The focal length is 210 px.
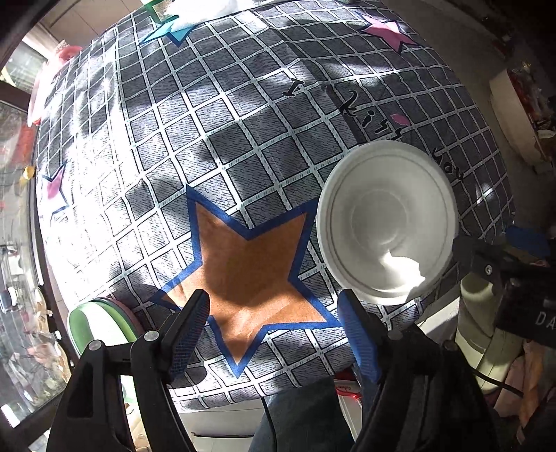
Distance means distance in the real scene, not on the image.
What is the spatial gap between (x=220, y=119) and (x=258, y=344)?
0.215 metres

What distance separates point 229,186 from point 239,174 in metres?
0.013

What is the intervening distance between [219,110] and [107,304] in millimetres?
219

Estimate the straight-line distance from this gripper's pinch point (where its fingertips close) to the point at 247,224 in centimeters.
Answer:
6.9

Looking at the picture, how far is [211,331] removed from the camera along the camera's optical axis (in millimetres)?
182

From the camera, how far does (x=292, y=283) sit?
0.180 metres

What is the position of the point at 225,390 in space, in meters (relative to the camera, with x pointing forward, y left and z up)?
(0.182, 0.053, -0.165)

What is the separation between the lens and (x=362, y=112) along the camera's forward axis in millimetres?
178

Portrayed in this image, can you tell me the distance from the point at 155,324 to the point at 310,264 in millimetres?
168

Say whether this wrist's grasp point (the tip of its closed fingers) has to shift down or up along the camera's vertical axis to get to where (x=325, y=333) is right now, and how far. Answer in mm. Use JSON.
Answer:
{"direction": "down", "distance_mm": 55}

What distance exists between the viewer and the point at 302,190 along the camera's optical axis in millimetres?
180

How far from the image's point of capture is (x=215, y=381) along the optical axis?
7.24 inches

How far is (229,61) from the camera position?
177mm

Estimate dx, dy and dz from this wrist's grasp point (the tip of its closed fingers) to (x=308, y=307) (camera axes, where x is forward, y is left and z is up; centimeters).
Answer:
(5.1, -3.0, -2.8)

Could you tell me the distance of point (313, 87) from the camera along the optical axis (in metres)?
0.174

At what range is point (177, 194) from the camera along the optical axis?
0.179 m

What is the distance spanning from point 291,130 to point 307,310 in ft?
0.533

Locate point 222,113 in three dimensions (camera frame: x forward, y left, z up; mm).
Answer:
(177, 50, 118)

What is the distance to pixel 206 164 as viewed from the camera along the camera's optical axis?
6.99 inches

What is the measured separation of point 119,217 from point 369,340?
0.233 meters

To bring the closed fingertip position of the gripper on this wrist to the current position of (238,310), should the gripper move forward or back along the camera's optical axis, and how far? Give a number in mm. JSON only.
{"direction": "forward", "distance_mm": 51}

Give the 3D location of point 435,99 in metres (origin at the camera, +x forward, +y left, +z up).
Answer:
(0.175, -0.208, 0.177)
